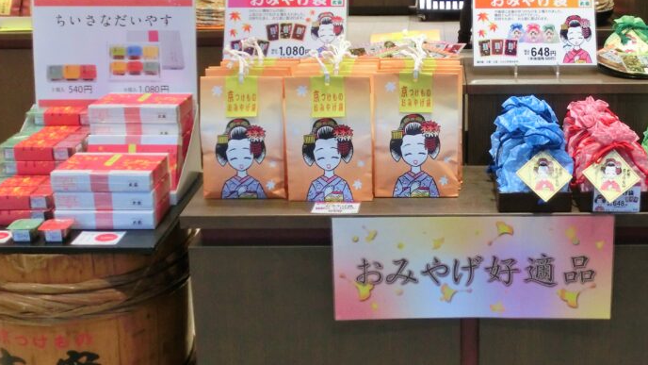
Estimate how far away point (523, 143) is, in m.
1.68
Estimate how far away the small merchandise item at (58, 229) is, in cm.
192.5
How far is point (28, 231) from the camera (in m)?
1.54
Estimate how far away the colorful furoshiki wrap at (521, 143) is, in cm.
175.7
